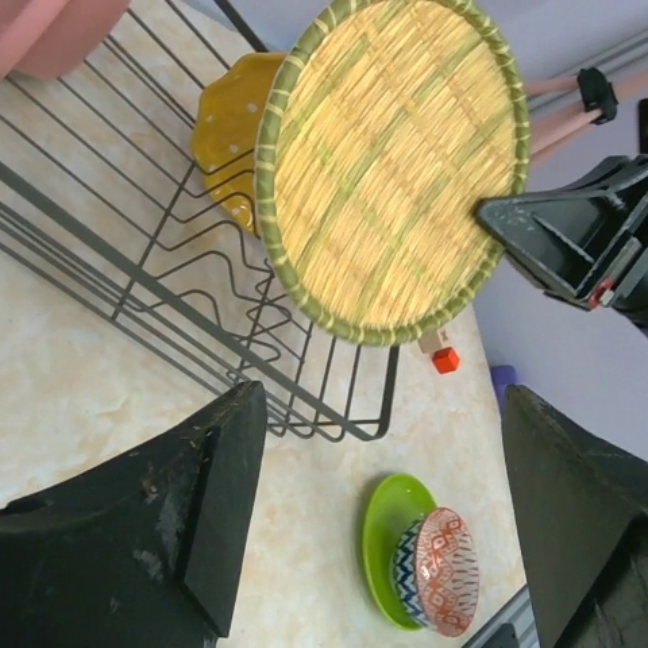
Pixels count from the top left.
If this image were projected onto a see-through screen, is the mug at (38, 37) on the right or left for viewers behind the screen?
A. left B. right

B. right

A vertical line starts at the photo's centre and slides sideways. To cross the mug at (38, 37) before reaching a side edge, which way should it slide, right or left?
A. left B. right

A. left

